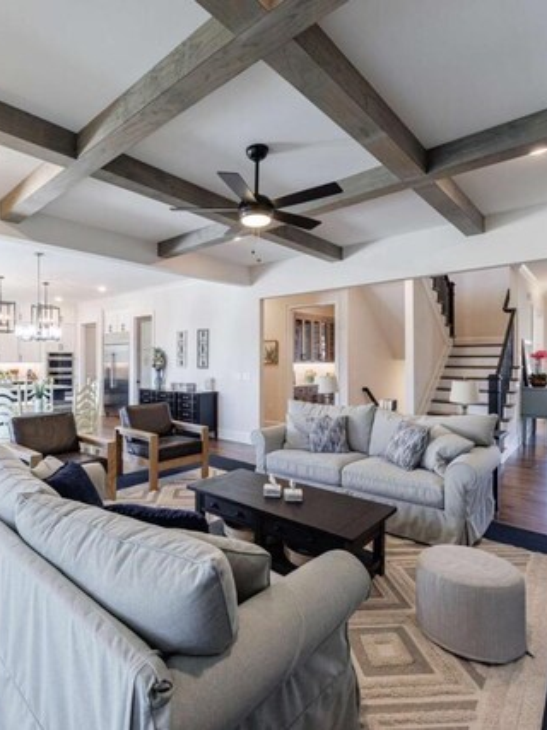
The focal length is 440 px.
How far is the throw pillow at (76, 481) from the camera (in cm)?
202.7
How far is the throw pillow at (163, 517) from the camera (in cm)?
167.2
